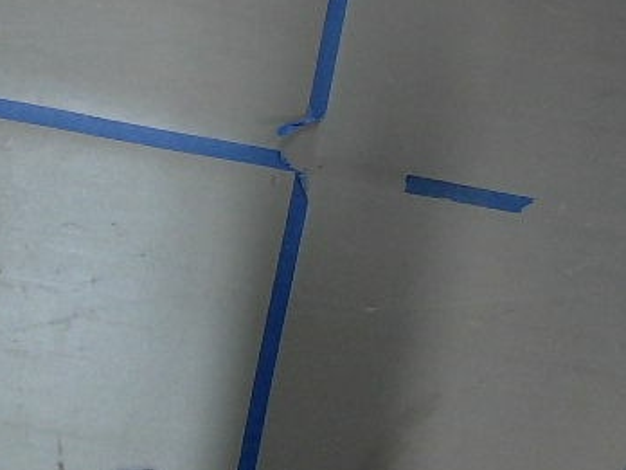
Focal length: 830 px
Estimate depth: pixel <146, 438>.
~48.3 centimeters.
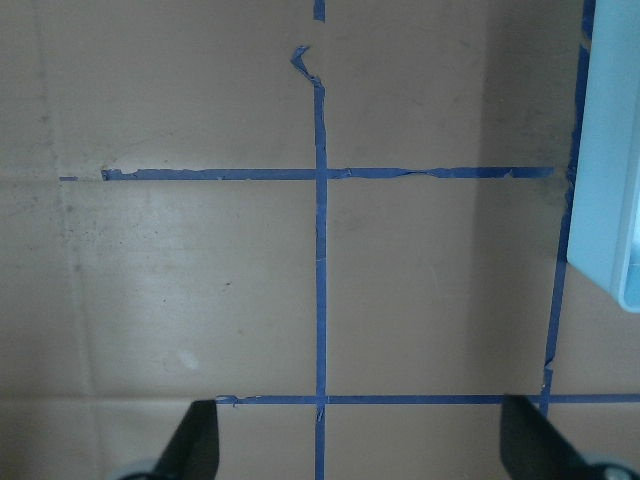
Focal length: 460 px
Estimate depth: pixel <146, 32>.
~41.2 centimeters.
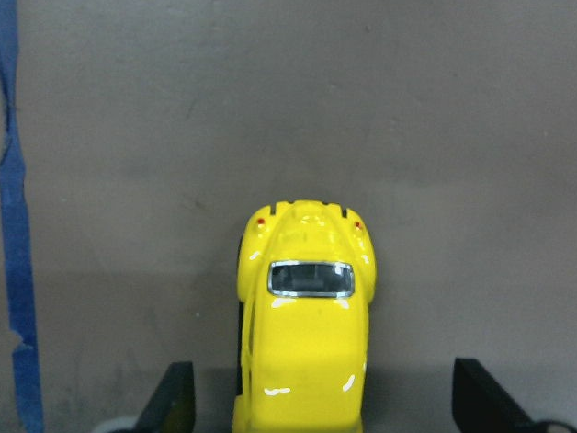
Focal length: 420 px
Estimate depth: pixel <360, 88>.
~15.1 centimeters.
